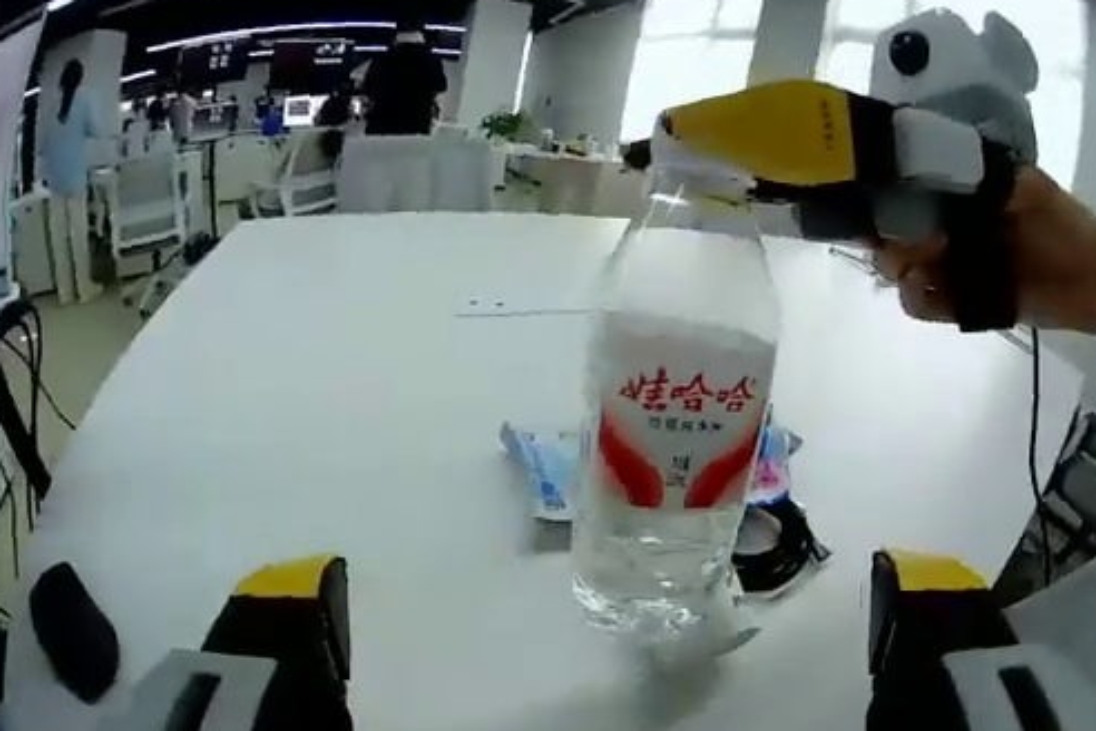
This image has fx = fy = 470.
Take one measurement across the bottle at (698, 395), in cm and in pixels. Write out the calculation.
Actual span ≈ 4.9 cm
Endpoints: (587, 378), (768, 406)
Span in pixels = √((768 - 587)² + (406 - 378)²) = 183 px
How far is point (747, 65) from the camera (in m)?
3.014
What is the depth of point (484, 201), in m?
1.273
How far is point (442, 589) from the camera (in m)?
0.235
